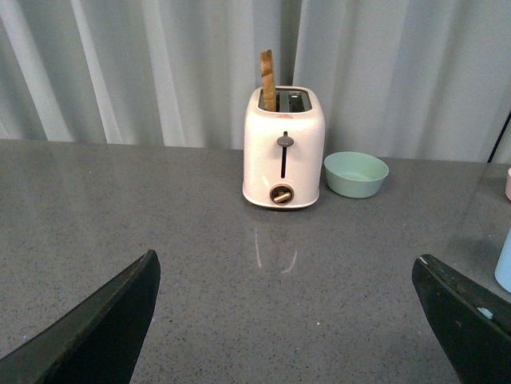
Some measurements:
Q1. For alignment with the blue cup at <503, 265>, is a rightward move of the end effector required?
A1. yes

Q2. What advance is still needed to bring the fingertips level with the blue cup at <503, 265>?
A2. 232 mm

